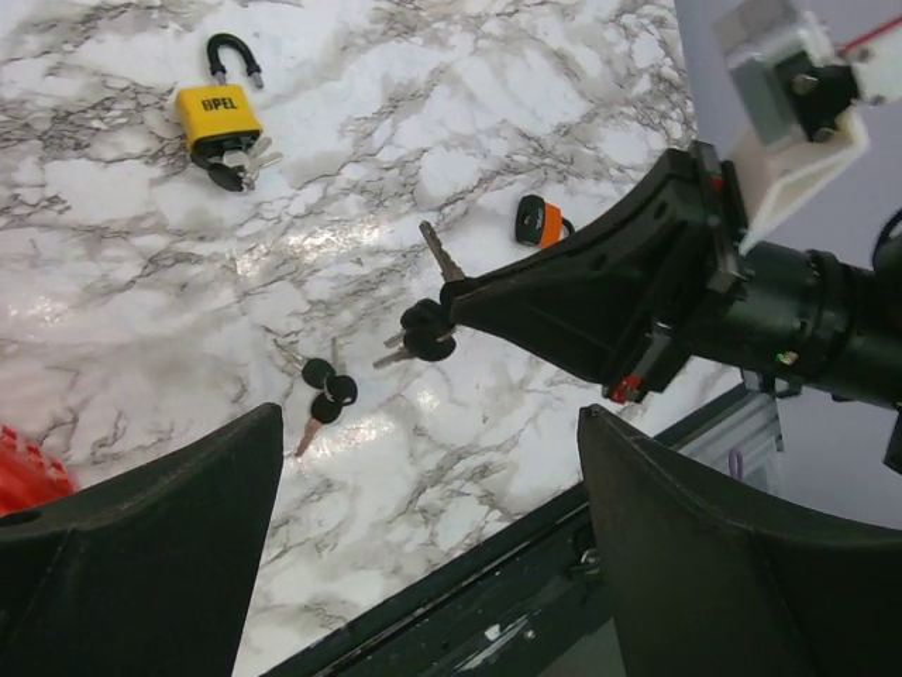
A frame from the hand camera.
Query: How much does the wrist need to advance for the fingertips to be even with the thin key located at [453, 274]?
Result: 0.134 m
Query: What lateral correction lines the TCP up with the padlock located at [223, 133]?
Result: left 0.147 m
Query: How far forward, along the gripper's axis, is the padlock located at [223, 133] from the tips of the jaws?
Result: 0.259 m
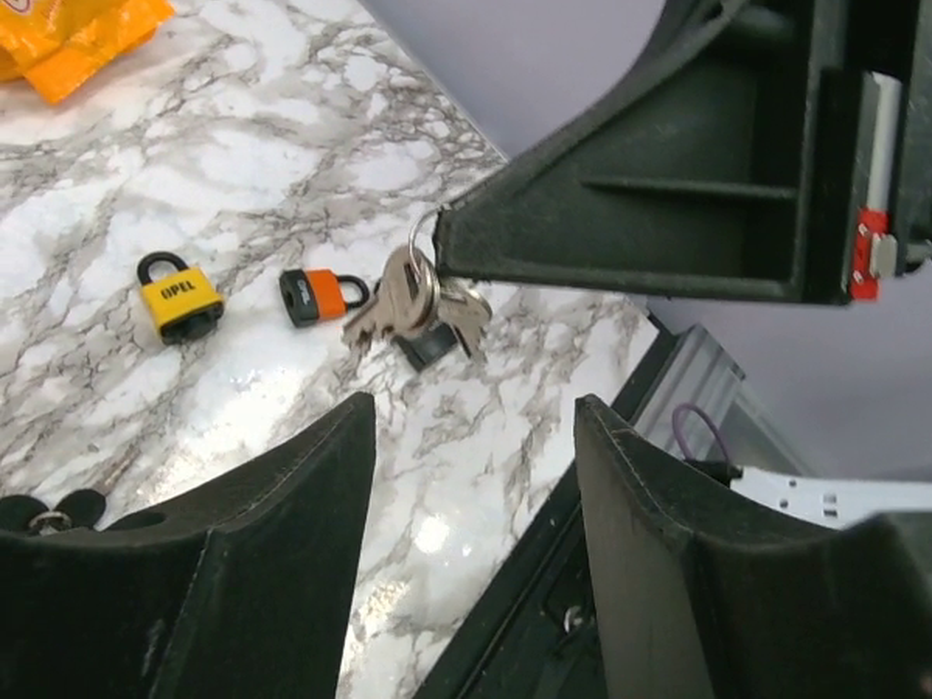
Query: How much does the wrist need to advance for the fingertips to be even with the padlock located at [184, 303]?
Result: 0.211 m
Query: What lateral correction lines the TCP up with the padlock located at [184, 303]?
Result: left 0.219 m
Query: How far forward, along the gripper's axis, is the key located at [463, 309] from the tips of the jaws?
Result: 0.013 m
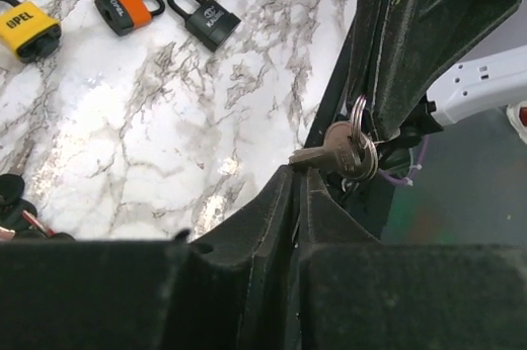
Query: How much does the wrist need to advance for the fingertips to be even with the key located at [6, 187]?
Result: 0.093 m
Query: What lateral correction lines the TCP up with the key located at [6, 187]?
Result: left 0.256 m
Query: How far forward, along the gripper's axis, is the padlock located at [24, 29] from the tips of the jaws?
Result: 0.221 m
